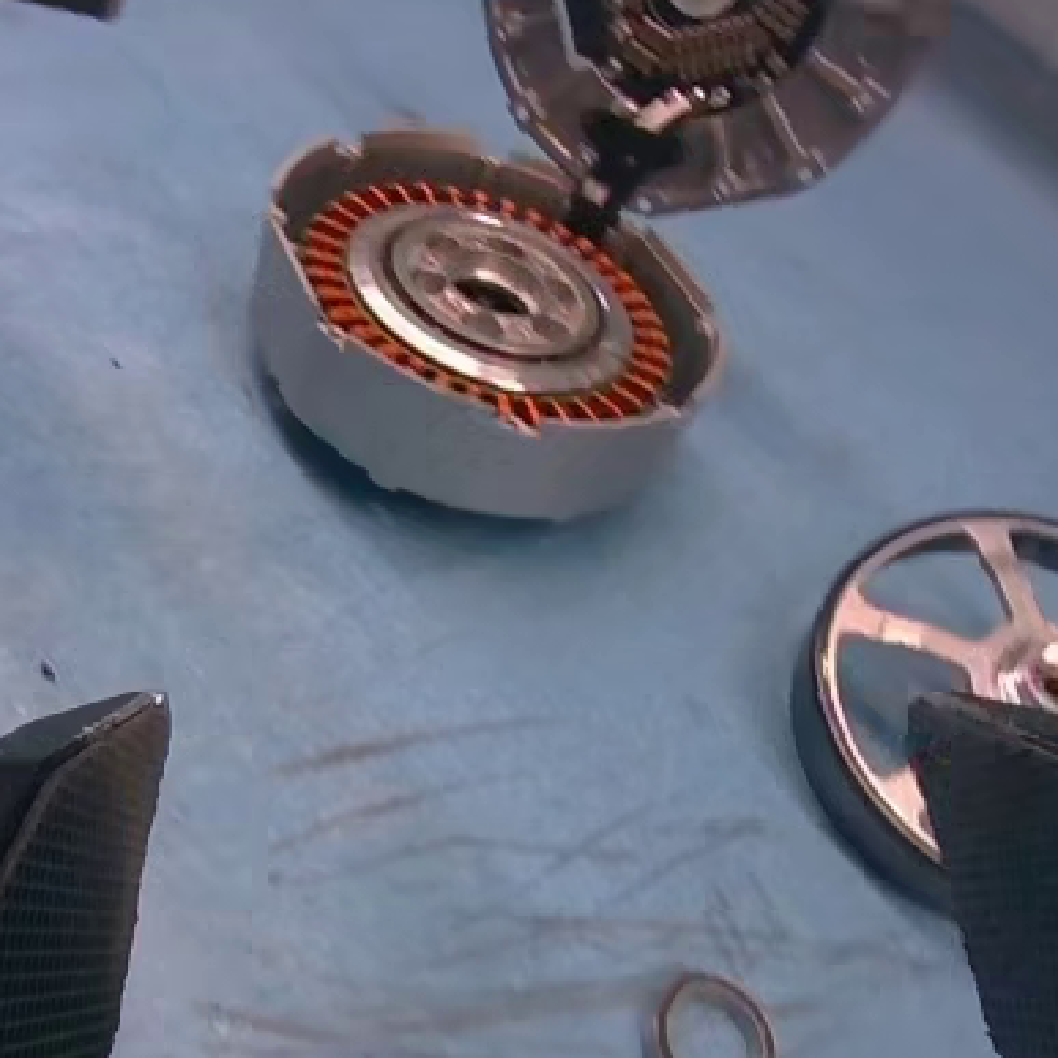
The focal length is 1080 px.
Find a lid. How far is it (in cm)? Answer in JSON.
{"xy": [758, 58], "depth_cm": 21.1}
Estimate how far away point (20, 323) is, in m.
0.205
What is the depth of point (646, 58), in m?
0.222
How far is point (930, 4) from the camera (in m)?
0.195
